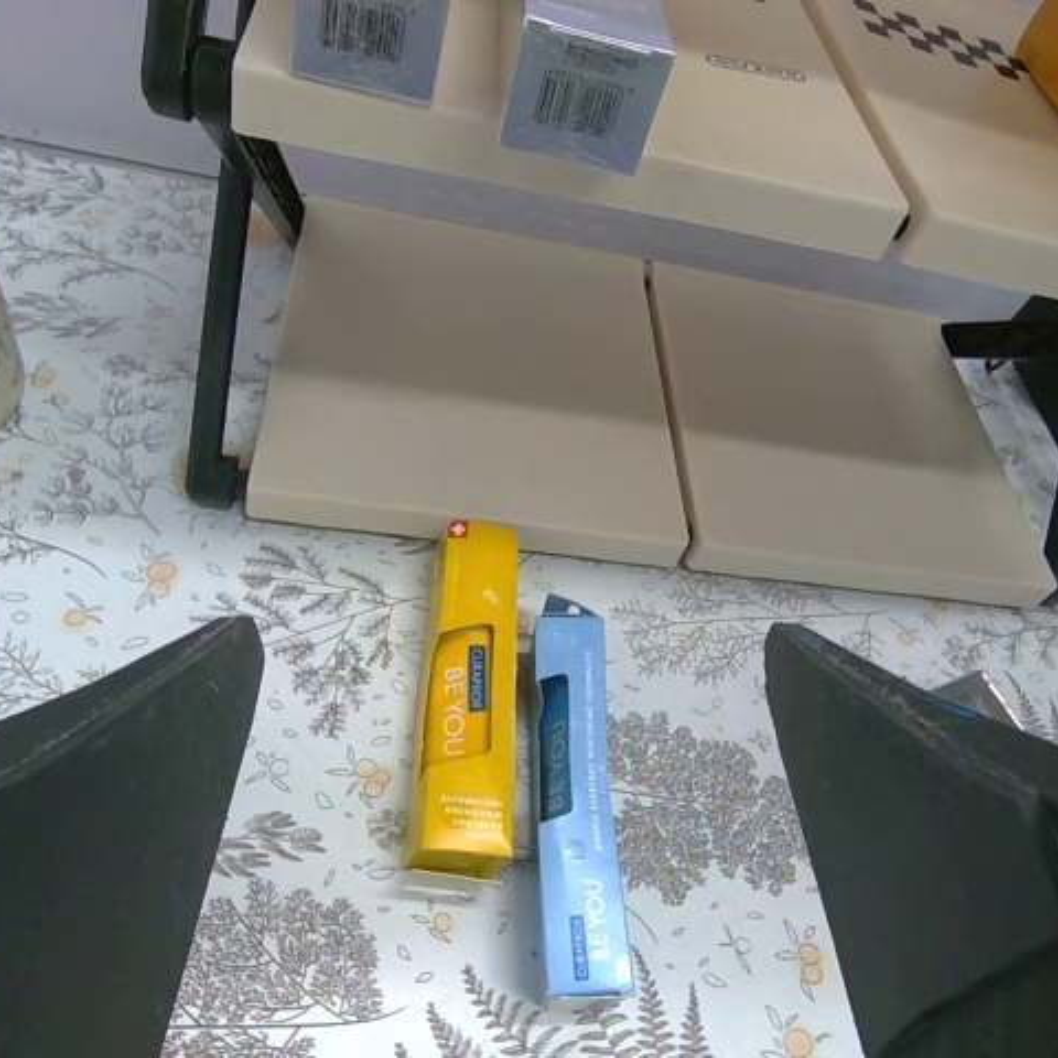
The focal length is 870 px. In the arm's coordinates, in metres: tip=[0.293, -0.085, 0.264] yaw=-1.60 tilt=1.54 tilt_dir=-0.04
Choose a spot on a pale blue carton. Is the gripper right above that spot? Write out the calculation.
Pale blue carton: at (576, 849)
Where the gripper would land: (353, 954)
Offset right in the picture ≈ 0.078 m
Offset up in the picture ≈ 0.034 m
Picture right, in the arm's axes = (cos(yaw), sin(yaw)) = (cos(-1.60), sin(-1.60)) = (-0.029, -1.000)
Picture up, in the arm's axes = (-sin(yaw), cos(yaw)) = (1.000, -0.029)
Move = offset right · picture right + offset up · picture up = 0.078 · (-0.029, -1.000) + 0.034 · (1.000, -0.029) = (0.032, -0.079) m
New position = tip + move = (0.293, -0.085) + (0.032, -0.079) = (0.325, -0.164) m
Length of the move = √(0.032² + (-0.079)²) = 0.085 m
Lined up (within 0.02 m)? 0.085 ≥ 0.02, so no
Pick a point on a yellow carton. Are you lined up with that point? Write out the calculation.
Yellow carton: at (463, 737)
Where the gripper would land: (353, 954)
Offset right in the picture ≈ 0.034 m
Offset up in the picture ≈ 0.082 m
Picture right, in the arm's axes = (cos(yaw), sin(yaw)) = (cos(-1.60), sin(-1.60)) = (-0.029, -1.000)
Picture up, in the arm's axes = (-sin(yaw), cos(yaw)) = (1.000, -0.029)
Move = offset right · picture right + offset up · picture up = 0.034 · (-0.029, -1.000) + 0.082 · (1.000, -0.029) = (0.081, -0.036) m
New position = tip + move = (0.293, -0.085) + (0.081, -0.036) = (0.374, -0.121) m
Length of the move = √(0.081² + (-0.036)²) = 0.089 m
Lined up (within 0.02 m)? 0.089 ≥ 0.02, so no
